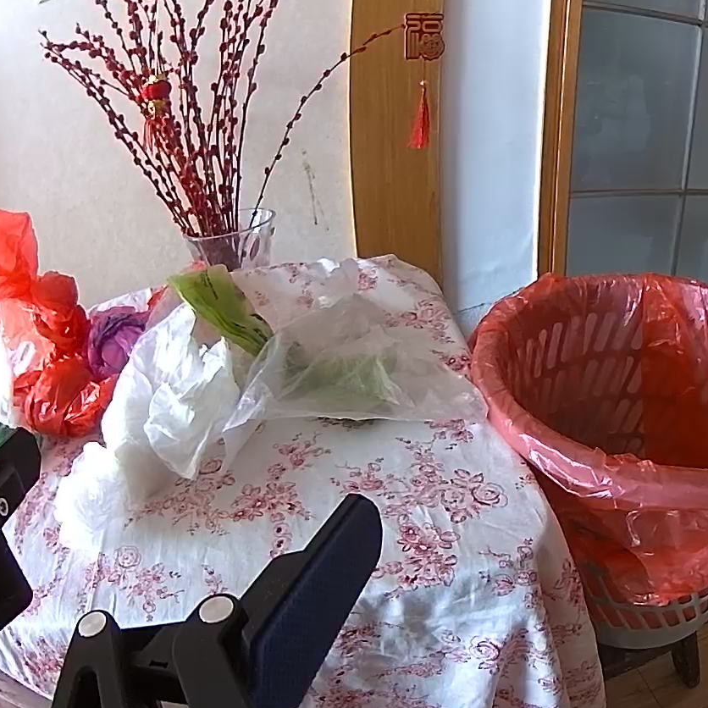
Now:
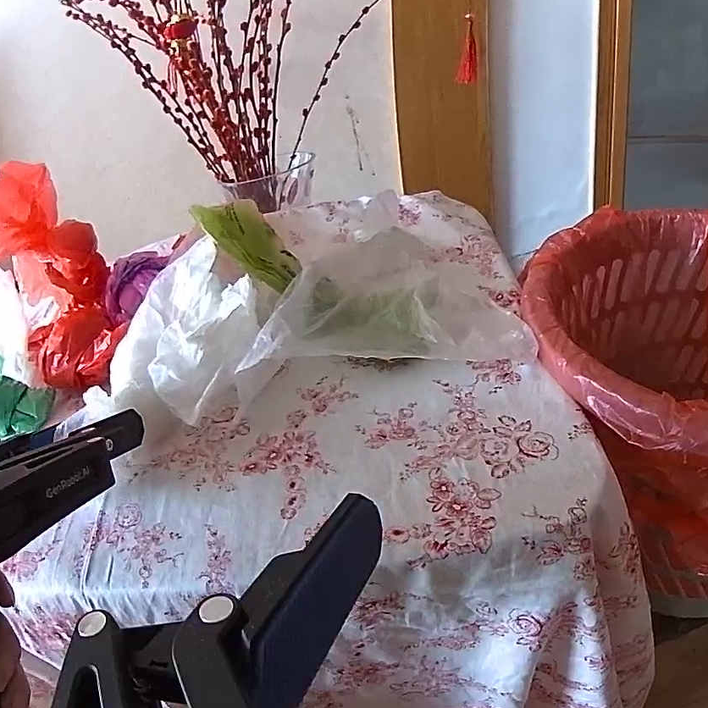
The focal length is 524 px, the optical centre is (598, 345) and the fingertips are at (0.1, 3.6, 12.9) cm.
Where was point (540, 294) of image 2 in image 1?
[488, 360]
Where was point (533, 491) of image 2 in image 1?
[487, 533]
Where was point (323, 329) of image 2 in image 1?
[296, 390]
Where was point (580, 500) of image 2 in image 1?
[527, 541]
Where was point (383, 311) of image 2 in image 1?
[348, 374]
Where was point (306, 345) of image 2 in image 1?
[283, 406]
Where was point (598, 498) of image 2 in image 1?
[542, 538]
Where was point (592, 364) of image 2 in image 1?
[534, 424]
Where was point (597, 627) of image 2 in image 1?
[547, 650]
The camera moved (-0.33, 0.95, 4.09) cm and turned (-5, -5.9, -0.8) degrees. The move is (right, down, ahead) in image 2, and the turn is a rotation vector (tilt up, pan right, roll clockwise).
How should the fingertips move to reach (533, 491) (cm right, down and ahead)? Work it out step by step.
Match in image 1: (487, 533)
Lens distortion: too large to triangulate
Depth by eye ~ 21.1 cm
Right of the camera ~ -2.7 cm
Down from the camera ~ 6.1 cm
From the fingertips = (right, down, depth) - fingertips = (-2.7, 6.1, 21.1) - (0.1, 3.6, 12.9) = (-2.8, 2.5, 8.2) cm
Between the fingers? no
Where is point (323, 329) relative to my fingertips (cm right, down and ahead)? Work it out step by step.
Match in image 1: (296, 390)
Lens distortion: too large to triangulate
Depth by eye ~ 26.1 cm
Right of the camera ~ -15.3 cm
Down from the camera ~ -0.9 cm
From the fingertips = (right, down, depth) - fingertips = (-15.3, -0.9, 26.1) - (0.1, 3.6, 12.9) = (-15.4, -4.5, 13.2) cm
Between the fingers? no
